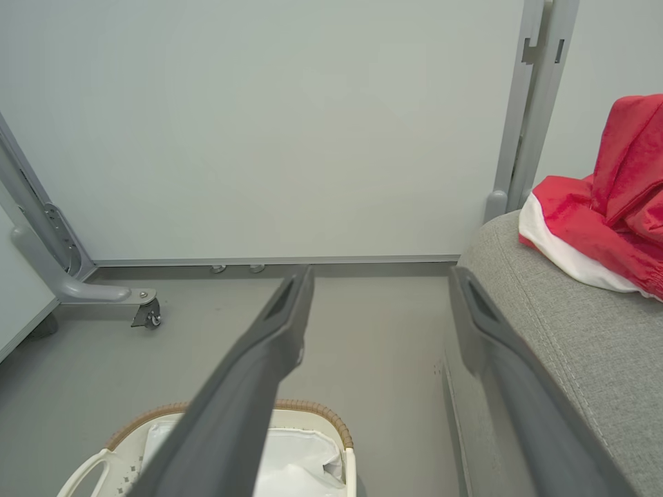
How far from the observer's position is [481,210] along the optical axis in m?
0.69

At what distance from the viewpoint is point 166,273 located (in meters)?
0.99

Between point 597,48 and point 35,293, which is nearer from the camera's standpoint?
point 597,48

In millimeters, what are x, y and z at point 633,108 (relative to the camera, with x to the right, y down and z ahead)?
(265, -125, 270)

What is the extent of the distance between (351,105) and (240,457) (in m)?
0.64

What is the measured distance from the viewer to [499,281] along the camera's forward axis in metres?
0.33

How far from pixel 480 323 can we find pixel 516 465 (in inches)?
1.25

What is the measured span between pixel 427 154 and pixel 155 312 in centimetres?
68.5

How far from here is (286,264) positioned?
0.91 meters

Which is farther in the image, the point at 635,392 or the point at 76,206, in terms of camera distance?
the point at 76,206

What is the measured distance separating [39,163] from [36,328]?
1.204 ft

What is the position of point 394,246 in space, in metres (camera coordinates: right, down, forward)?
(0.147, -0.007, 0.771)

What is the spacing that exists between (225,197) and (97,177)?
0.28 meters

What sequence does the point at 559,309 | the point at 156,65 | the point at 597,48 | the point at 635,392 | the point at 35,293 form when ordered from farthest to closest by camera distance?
the point at 35,293 → the point at 156,65 → the point at 597,48 → the point at 559,309 → the point at 635,392

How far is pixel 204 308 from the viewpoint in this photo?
0.85 m

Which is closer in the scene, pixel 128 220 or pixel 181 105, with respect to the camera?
pixel 181 105

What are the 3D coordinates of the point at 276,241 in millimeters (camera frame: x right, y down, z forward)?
(-124, -17, 813)

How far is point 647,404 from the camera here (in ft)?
0.58

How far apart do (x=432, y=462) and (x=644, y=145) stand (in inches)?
18.99

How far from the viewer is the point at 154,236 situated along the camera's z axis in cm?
85.5

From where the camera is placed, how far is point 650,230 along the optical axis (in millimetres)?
218

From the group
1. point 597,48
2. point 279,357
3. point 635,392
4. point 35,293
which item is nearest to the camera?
point 279,357

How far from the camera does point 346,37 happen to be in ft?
1.87
